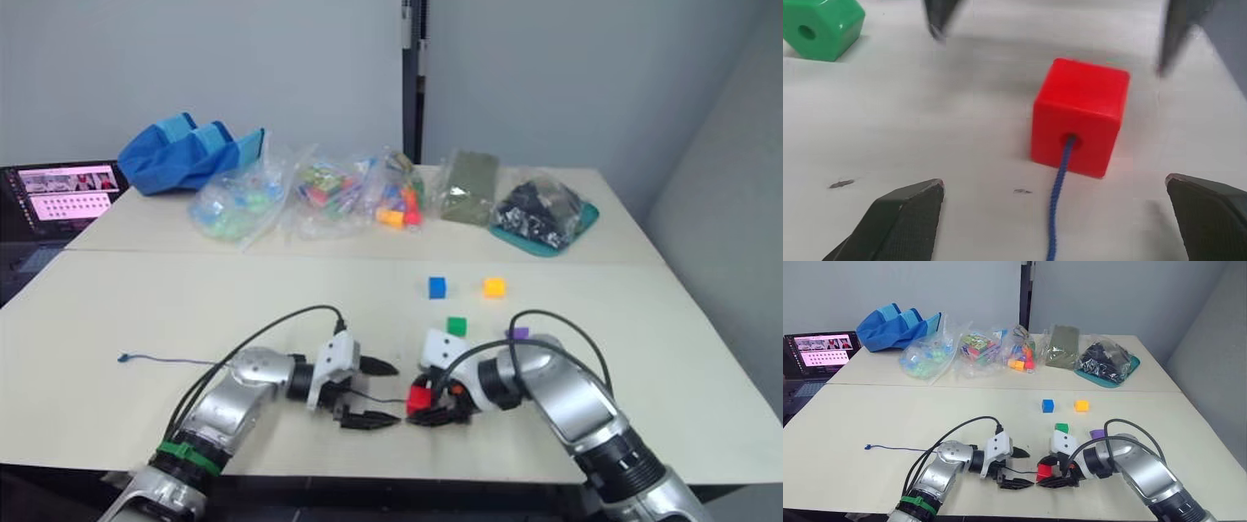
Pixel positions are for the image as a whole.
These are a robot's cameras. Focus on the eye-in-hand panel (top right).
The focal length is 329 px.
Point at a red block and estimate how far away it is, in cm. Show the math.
Pixel: (1081, 116)
Edge pixels: (1033, 104), (1120, 127)
Span in pixels = sqrt((1120 - 1033)**2 + (127 - 104)**2) = 90 px
Real span ~ 2.8 cm
Depth = focal length * real span / span in pixels = 329 * 2.8 / 90 = 10.2 cm
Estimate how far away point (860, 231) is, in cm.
6.4
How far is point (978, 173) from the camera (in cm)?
11.8
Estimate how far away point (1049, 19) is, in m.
0.212
